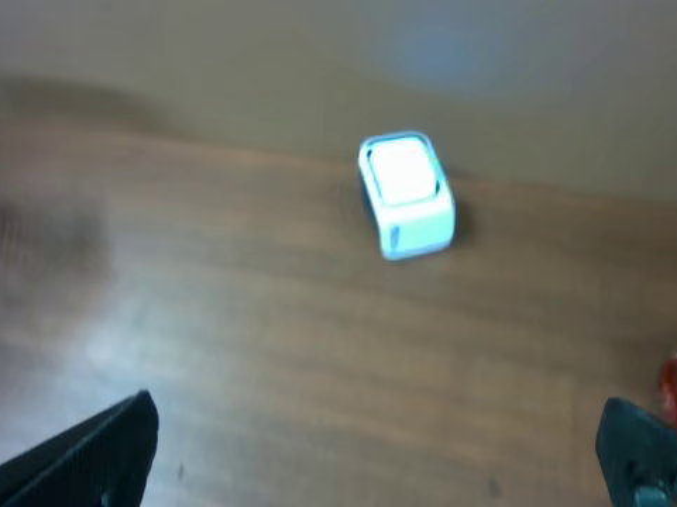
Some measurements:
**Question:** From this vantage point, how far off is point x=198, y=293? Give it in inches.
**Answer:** Depth: 20.4 in.

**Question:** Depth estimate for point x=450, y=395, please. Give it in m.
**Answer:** I'd say 0.407 m.

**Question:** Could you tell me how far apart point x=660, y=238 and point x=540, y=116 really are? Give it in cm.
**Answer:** I get 20.7 cm.

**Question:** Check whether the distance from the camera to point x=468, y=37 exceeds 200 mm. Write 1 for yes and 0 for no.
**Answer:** 1

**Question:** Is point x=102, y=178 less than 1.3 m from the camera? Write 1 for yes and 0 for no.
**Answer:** 1

